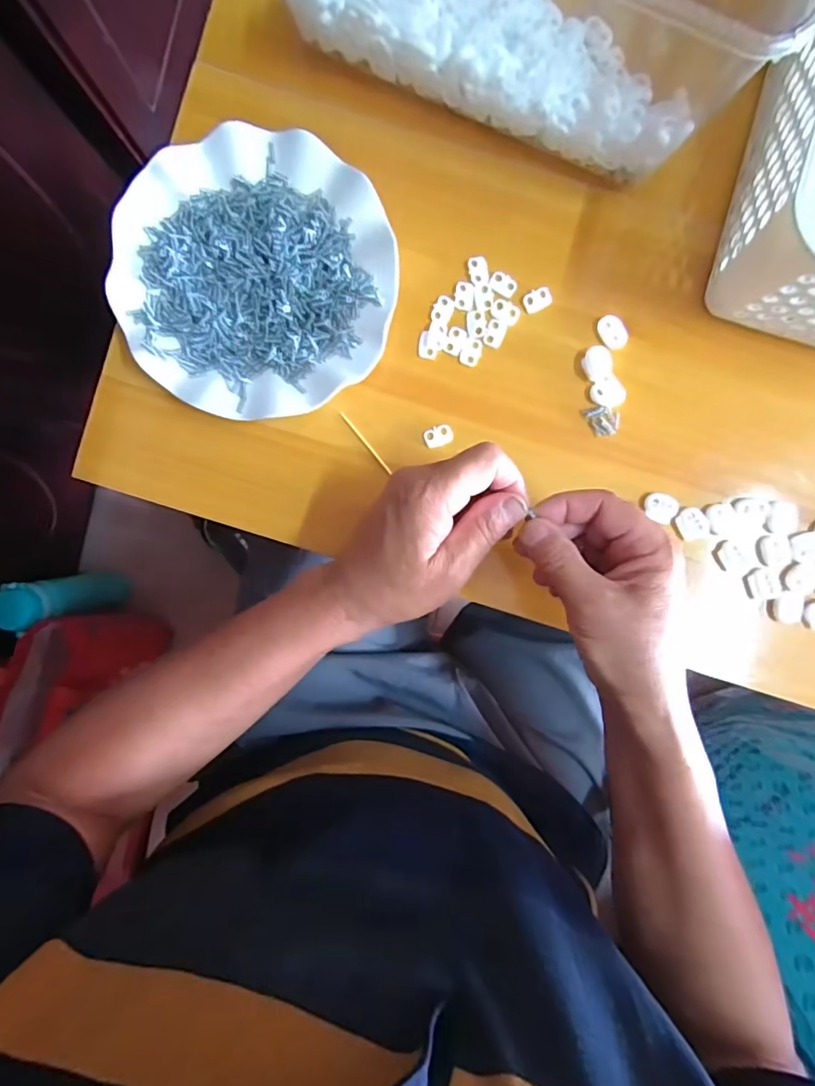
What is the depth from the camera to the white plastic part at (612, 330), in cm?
36.3
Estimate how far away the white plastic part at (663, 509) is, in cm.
36.3
